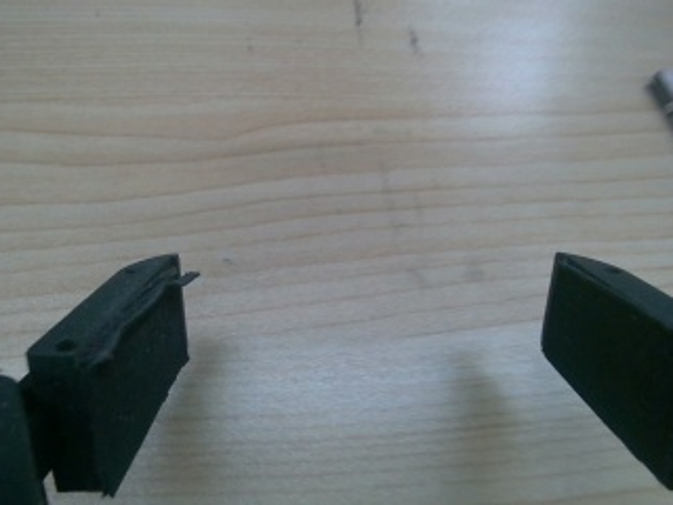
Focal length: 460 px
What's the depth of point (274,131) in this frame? about 149 millimetres
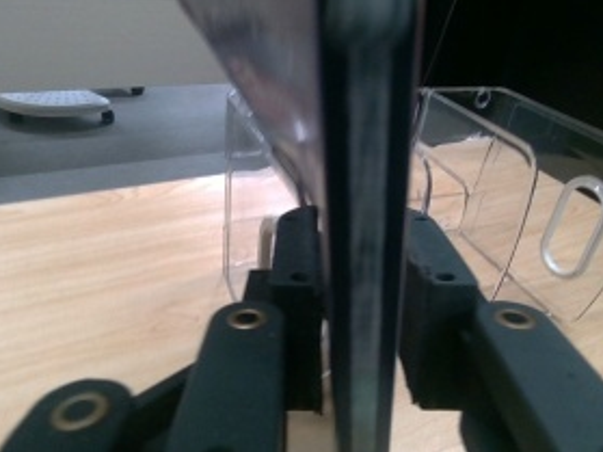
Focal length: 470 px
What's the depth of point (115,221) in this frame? about 407 millimetres
